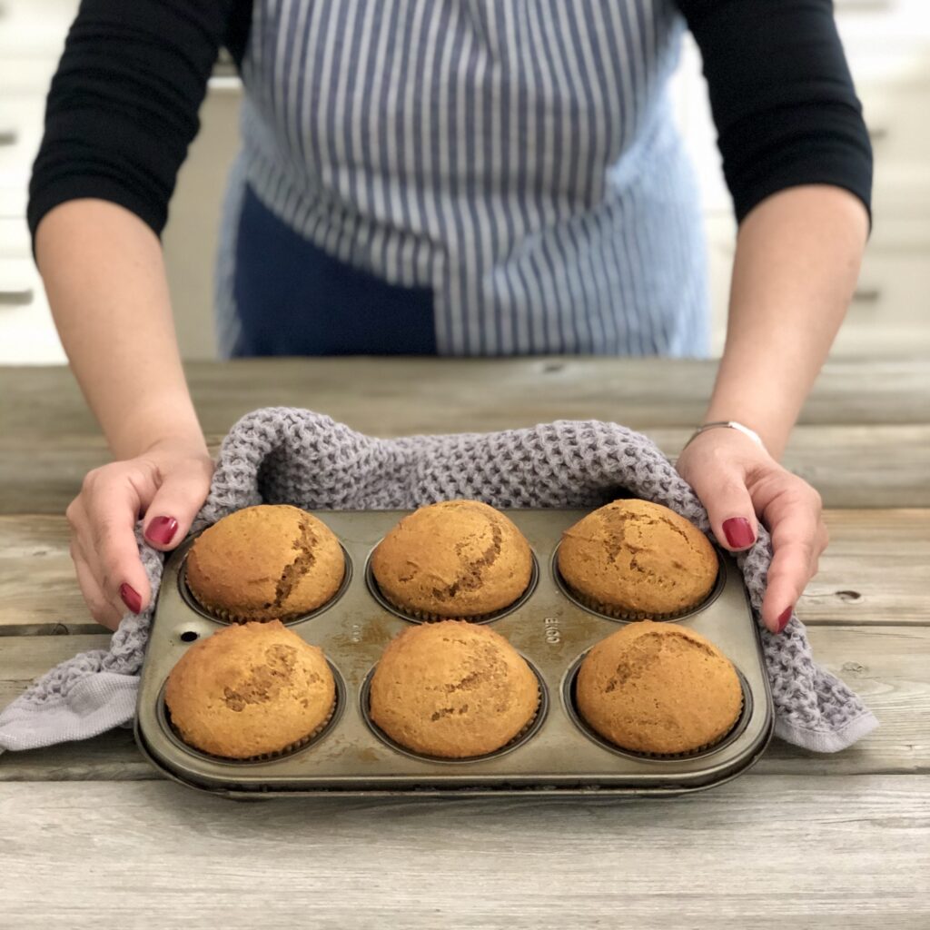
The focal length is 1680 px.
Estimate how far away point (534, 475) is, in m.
0.877
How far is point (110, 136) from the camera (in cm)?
101.5
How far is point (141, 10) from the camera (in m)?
1.023
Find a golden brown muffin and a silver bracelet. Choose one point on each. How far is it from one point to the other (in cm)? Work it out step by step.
Golden brown muffin: at (250, 691), depth ≈ 73.8 cm
Silver bracelet: at (729, 426), depth ≈ 91.2 cm
Offset across the image ≈ 26.7 cm
Depth offset = 91.2 - 73.8 = 17.4 cm
Total distance = √(offset across the image² + depth offset²) = √(26.7² + 17.4²) = 31.9 cm
